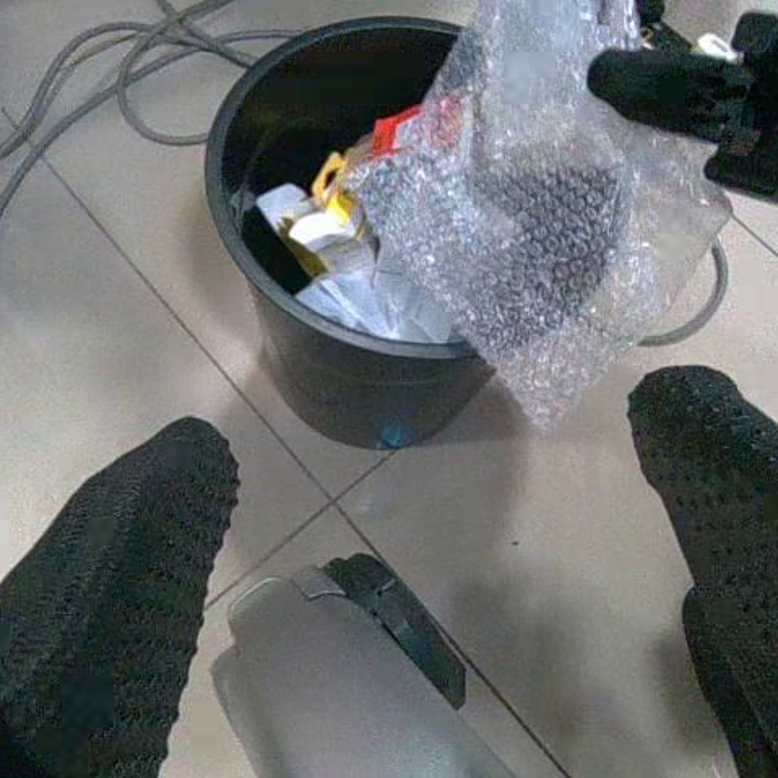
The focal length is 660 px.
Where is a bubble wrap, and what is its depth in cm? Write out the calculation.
Location: (556, 220)
Edge pixels: (444, 68), (671, 300)
Size in the image = sqrt((671 - 444)**2 + (300 - 68)**2) = 325 px
Real size ~ 18.1 cm
Depth = focal length * real size / size in the image = 660 * 18.1 / 325 = 36.8 cm
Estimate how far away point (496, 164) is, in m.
0.359
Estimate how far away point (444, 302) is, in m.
0.381
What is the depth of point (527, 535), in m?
0.610
